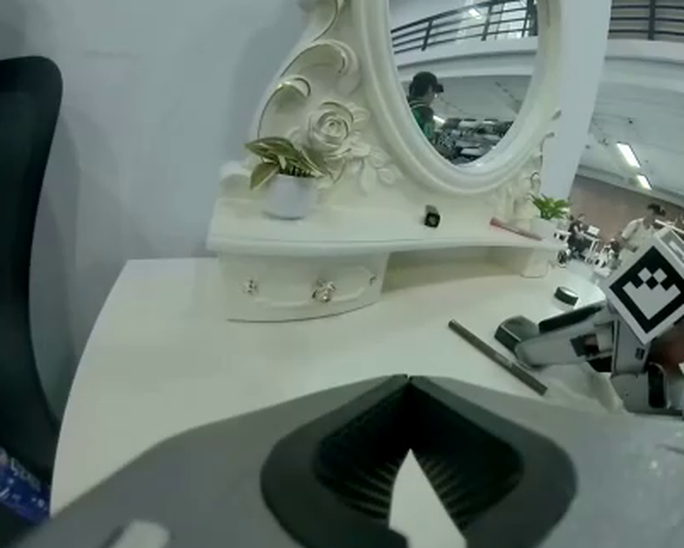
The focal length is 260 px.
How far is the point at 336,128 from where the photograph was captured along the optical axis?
281mm

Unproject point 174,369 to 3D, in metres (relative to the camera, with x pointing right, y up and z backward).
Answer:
(-0.132, -0.074, -0.190)

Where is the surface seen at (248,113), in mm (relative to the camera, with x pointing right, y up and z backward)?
(-135, 210, -313)

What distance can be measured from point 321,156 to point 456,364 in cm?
23.6

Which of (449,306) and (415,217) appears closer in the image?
(449,306)

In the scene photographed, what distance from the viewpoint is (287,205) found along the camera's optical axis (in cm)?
24.4

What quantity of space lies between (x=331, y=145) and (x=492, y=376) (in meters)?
0.308

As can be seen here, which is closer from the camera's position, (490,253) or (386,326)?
(386,326)

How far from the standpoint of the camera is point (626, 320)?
125 millimetres

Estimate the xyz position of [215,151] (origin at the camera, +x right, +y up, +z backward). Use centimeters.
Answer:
(-17.7, 16.0, -32.3)

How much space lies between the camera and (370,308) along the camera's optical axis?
30.6 centimetres

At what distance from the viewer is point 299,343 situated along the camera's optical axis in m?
0.239

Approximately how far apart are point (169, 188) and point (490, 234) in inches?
19.56

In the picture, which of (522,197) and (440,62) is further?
(440,62)

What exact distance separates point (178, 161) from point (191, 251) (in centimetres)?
12.7

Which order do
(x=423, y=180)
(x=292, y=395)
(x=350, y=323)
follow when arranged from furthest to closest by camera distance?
1. (x=423, y=180)
2. (x=350, y=323)
3. (x=292, y=395)

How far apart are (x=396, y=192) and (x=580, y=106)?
0.744m

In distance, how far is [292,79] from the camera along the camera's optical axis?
250mm

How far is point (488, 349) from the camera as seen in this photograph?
0.805 ft

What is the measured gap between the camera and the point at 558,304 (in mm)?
375

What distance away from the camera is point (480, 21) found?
97.88 inches

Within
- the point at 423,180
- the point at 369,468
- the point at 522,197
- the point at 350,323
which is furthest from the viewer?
the point at 522,197
